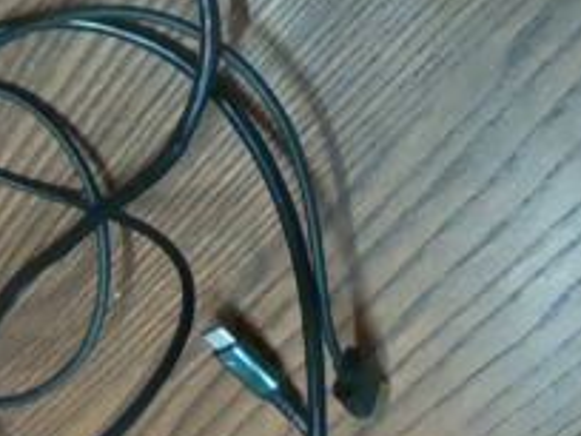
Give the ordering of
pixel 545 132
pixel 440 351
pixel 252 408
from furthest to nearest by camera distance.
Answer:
pixel 252 408
pixel 440 351
pixel 545 132

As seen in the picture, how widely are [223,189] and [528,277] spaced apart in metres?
0.09

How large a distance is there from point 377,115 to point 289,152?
0.03 meters

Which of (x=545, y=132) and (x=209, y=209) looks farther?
(x=209, y=209)

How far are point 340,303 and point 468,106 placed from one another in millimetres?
75

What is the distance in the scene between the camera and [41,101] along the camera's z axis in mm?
262

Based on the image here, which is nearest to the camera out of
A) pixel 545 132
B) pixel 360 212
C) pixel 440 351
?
pixel 545 132

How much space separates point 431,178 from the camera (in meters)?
0.25

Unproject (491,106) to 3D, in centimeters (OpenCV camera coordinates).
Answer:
(5.3, -2.9, 24.0)

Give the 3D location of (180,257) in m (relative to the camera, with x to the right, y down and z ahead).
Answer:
(-0.032, 0.011, 0.280)

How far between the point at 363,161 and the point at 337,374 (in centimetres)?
6.9

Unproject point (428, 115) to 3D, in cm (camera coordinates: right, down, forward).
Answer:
(3.7, -2.8, 24.4)

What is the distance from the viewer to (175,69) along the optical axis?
0.25 m

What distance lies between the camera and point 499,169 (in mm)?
249

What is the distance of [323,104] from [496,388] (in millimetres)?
107

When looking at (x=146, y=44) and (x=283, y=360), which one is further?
(x=283, y=360)

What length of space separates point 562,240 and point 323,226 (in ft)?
0.22

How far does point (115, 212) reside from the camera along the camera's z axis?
10.83 inches

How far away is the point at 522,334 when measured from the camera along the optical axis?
0.903 feet

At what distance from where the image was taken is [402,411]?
0.30 m

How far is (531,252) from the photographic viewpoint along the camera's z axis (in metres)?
0.26

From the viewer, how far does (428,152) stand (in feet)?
0.82
